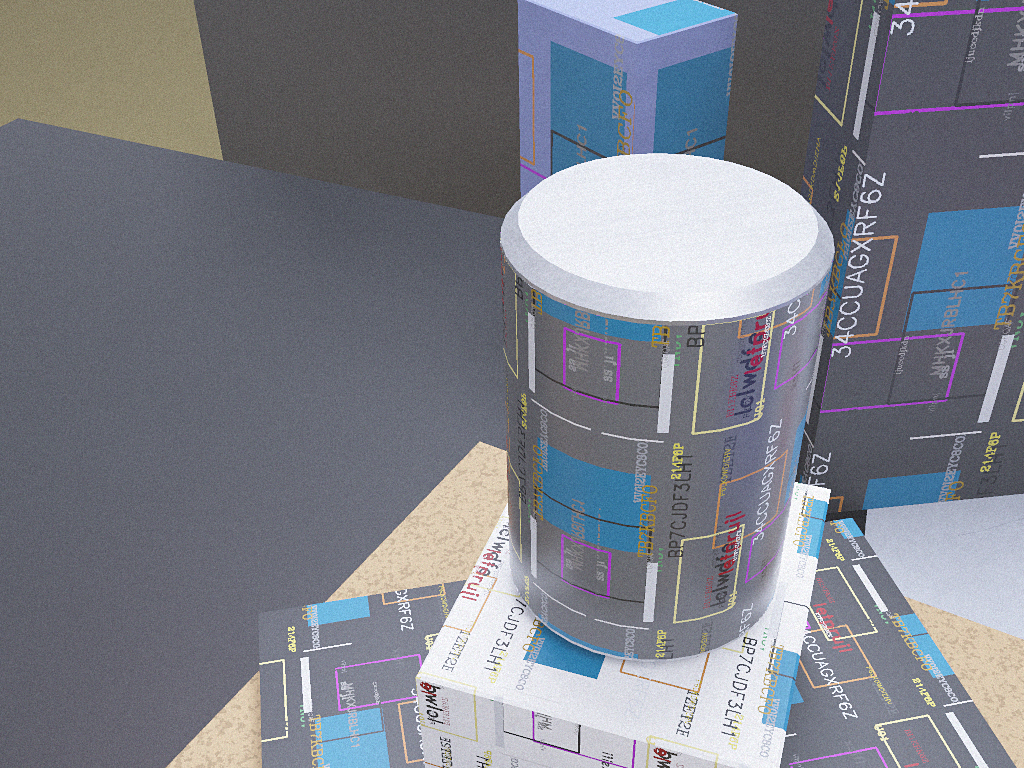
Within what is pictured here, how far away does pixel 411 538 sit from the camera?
44.1 cm

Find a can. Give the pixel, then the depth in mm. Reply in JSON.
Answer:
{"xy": [656, 396], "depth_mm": 231}

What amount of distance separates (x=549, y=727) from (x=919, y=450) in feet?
1.017

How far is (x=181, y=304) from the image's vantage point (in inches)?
27.90

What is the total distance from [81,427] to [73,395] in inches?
1.29

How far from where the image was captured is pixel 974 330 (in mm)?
483

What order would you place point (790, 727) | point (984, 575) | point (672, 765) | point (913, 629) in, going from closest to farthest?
point (672, 765) → point (790, 727) → point (913, 629) → point (984, 575)

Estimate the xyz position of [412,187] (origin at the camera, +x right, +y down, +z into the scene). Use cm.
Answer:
(-10.3, -20.3, 114.9)

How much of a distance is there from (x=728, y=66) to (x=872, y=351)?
0.182m

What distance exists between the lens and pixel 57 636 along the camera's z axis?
0.487m

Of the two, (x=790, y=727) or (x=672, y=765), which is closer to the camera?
(x=672, y=765)

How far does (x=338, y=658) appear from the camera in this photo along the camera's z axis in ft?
1.241

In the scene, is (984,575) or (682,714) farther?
(984,575)

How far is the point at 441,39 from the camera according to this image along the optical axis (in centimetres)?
103.9

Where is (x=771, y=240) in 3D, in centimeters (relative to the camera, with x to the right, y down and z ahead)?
(5.5, -3.1, 23.7)

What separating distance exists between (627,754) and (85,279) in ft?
1.910

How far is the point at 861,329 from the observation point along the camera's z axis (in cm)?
47.5

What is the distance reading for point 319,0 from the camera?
1074 mm
